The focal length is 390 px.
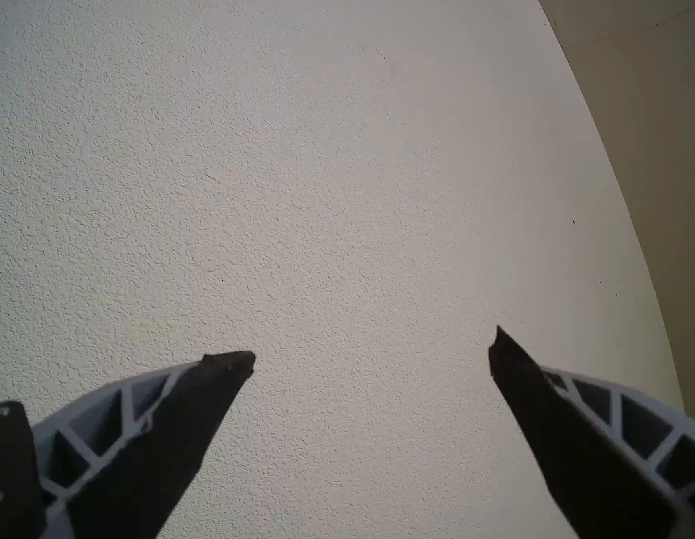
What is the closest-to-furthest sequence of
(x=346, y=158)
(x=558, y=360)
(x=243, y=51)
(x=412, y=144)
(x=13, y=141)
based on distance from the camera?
1. (x=13, y=141)
2. (x=243, y=51)
3. (x=346, y=158)
4. (x=412, y=144)
5. (x=558, y=360)

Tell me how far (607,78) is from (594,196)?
571 mm

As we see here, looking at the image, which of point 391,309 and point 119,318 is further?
point 391,309

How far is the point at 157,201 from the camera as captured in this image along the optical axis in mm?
328

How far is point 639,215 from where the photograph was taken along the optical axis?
1.501 meters

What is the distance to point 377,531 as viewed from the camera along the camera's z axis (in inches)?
15.69

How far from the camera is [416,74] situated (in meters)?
0.632

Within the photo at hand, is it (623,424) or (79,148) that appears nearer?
(623,424)

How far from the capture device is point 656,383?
4.393 feet

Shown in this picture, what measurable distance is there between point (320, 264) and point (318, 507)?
242 mm

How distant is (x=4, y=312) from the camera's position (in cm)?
24.1

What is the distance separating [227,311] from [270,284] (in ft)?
0.167

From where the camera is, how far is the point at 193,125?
361mm

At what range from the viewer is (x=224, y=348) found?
34.0cm

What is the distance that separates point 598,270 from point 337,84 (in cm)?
96.8

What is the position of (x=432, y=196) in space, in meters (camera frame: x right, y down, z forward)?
(0.129, -0.112, 0.588)

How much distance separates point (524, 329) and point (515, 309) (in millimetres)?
44

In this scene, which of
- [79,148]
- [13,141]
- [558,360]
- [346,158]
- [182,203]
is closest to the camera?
[13,141]

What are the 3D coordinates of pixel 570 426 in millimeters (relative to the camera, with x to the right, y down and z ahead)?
(46, 33, 75)

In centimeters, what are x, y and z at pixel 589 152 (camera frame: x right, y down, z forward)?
(87.3, -42.4, 129.5)

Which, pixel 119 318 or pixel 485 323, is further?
pixel 485 323

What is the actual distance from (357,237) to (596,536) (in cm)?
41.4

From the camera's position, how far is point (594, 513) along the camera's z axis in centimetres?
6.6
